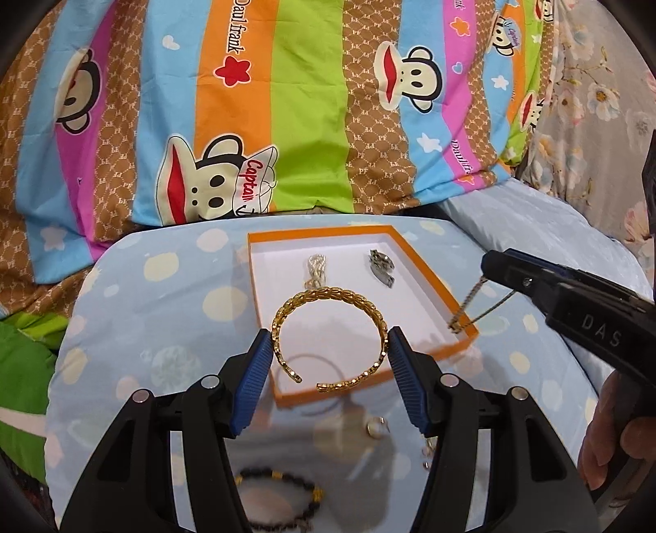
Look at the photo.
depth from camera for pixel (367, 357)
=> It's about 0.225 m away.
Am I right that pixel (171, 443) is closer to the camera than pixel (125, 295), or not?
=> yep
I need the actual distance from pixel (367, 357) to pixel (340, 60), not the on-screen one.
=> They're about 0.531 m apart.
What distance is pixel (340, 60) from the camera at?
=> 0.385 m or so.
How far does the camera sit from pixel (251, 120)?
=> The camera is 0.357 m from pixel (251, 120).
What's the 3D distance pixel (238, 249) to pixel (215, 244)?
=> Roughly 0.034 m in a straight line.
